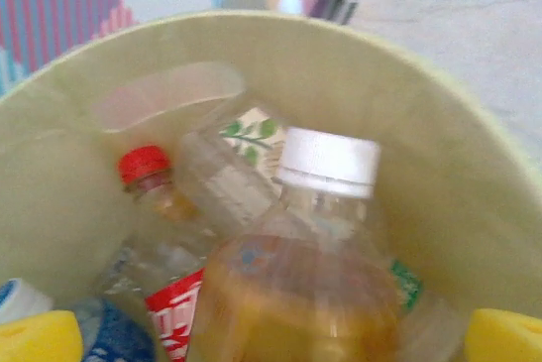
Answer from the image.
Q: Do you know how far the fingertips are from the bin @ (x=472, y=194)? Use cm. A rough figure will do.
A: 9
